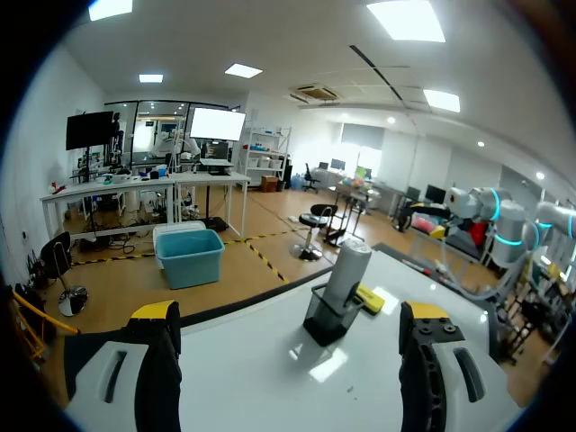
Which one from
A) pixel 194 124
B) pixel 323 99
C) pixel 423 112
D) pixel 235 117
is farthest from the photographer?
pixel 323 99

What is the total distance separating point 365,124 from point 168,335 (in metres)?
5.80

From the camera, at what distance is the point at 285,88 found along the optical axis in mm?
3508

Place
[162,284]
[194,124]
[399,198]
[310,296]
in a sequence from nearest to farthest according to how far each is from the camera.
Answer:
1. [310,296]
2. [162,284]
3. [194,124]
4. [399,198]

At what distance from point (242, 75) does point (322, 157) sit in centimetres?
362.5

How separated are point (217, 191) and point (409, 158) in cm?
469.9

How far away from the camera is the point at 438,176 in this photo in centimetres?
338.4

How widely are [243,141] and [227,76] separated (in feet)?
5.86

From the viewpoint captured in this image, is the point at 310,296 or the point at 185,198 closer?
the point at 310,296

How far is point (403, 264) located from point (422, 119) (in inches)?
155.27

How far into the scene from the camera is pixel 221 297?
132.1 cm

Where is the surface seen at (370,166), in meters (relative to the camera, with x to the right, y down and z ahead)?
(2.125, -1.546, 4.740)

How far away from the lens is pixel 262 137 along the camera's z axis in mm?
4524

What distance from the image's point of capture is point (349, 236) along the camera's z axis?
280.4cm

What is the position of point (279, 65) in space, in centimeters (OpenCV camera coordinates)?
(-21.4, -260.4, 235.1)

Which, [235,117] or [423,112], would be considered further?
[423,112]

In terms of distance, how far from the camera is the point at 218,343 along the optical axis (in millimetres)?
266

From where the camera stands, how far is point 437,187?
3328mm

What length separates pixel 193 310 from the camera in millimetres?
1127

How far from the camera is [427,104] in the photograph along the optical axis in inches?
90.09

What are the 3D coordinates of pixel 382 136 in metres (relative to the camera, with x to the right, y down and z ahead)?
(2.422, -2.313, 4.319)

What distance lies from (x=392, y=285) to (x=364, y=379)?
1.150 feet

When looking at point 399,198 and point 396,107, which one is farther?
point 399,198
